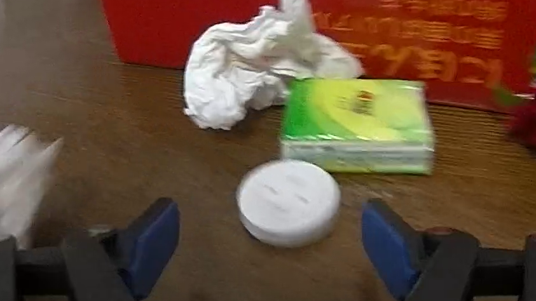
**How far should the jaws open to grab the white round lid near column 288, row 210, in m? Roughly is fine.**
about 0.04 metres

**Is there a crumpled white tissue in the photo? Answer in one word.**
Yes

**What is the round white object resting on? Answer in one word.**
Table

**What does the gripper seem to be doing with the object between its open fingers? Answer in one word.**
Grasping

